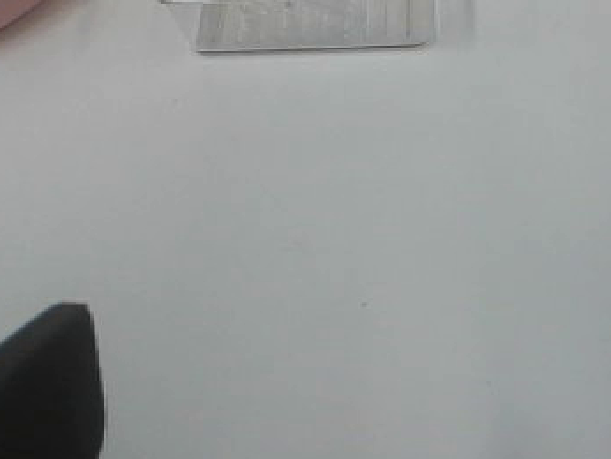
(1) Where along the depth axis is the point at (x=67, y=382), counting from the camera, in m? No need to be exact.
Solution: About 0.11 m.
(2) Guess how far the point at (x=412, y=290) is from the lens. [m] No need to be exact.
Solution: About 0.37 m.
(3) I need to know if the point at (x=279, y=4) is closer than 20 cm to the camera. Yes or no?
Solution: No.
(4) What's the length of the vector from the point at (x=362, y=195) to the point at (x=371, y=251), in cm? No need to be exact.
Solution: About 3 cm.
